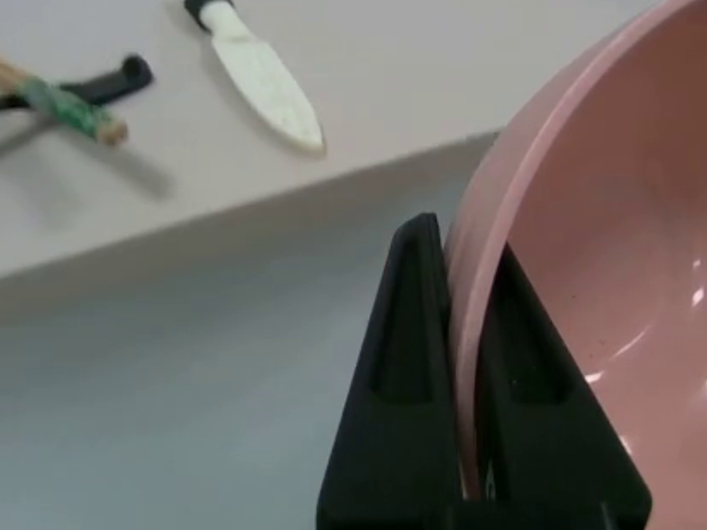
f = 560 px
distance from camera to point x=135, y=326 (mm): 270
distance from camera to point x=6, y=169 (mm): 261
distance from camera to point x=381, y=92 (mm): 307
distance from camera to point x=341, y=215 (mm): 277
distance from camera to point x=368, y=186 (mm): 266
